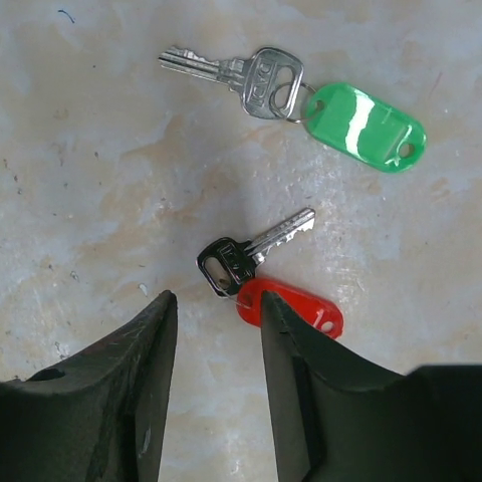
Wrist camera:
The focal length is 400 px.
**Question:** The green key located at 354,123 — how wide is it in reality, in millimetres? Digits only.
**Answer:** 22

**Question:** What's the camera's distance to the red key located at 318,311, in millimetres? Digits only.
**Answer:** 169

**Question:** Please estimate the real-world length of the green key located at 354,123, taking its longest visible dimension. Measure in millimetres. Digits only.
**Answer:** 48

